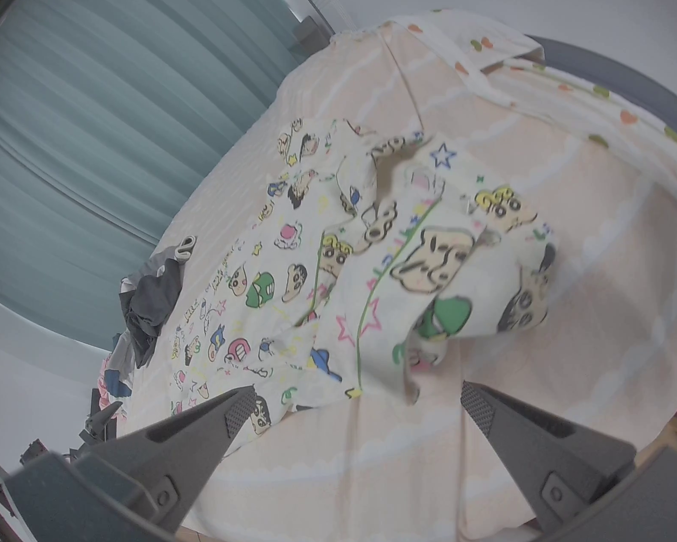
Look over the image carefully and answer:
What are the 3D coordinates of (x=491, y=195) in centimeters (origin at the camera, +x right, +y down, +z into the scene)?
(12.3, -6.3, 15.1)

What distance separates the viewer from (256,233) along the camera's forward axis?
343mm

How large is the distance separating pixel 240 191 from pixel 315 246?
1.399 ft

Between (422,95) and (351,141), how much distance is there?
0.373 ft

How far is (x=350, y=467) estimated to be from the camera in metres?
0.14

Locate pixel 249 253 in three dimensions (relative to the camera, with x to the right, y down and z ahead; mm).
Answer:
(-140, -28, 337)

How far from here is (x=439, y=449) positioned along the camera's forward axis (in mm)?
112

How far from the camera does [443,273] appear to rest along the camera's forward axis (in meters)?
0.12

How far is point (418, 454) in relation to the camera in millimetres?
117

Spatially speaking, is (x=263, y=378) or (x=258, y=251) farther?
(x=258, y=251)

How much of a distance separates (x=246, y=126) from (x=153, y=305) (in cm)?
124.6

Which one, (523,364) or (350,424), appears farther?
(350,424)

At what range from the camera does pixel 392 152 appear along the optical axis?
19.2 cm

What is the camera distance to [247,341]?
0.26m

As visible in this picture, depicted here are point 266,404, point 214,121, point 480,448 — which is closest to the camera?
point 480,448

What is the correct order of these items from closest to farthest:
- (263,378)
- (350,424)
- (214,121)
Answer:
(350,424) < (263,378) < (214,121)

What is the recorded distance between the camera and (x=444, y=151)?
179 mm

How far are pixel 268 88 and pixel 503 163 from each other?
1.54 meters

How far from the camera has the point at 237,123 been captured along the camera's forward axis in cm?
118.5

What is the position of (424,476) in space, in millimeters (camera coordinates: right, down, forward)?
(56, 138, 108)

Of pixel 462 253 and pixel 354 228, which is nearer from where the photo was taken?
pixel 462 253

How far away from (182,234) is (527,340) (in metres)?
1.06

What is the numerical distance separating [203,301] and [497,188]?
18.66 inches
